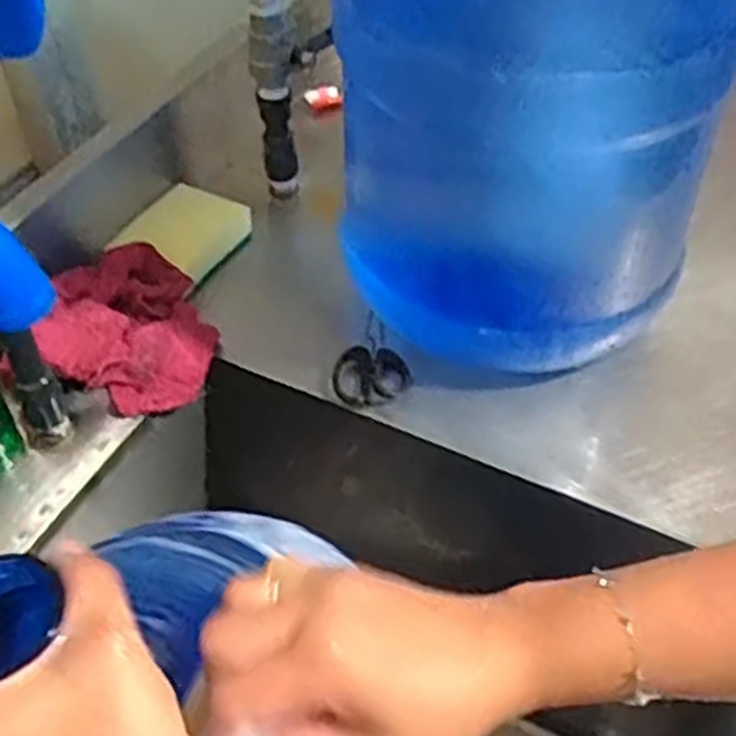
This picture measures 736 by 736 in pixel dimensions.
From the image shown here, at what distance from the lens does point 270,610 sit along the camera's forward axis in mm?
348

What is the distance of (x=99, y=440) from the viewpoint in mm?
633

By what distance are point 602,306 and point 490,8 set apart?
8.69 inches

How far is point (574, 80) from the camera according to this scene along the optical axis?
466 mm

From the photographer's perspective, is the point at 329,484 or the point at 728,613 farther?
the point at 329,484

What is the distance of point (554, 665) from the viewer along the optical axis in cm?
34.4

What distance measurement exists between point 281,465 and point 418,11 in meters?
0.619

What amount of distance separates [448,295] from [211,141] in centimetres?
30.8

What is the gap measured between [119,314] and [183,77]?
0.294 meters

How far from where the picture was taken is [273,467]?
100.7 cm

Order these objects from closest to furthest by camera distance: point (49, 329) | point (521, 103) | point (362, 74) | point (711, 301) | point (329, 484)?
point (521, 103) < point (362, 74) < point (49, 329) < point (711, 301) < point (329, 484)

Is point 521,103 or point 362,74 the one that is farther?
point 362,74

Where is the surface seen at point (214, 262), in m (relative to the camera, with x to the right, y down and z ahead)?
(-0.131, -0.090, 0.769)

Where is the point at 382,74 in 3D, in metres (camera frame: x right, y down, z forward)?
(0.009, -0.169, 0.517)

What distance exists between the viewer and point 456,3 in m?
0.453

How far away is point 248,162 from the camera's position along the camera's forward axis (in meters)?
0.827

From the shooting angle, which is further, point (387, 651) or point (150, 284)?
point (150, 284)

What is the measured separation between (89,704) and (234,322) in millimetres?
554

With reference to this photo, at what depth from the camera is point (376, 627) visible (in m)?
0.343

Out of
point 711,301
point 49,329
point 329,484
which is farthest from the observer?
point 329,484

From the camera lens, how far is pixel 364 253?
0.654m

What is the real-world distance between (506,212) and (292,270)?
29.1cm

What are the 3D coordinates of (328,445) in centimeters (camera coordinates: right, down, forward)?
(-4.5, 8.7, 100.7)
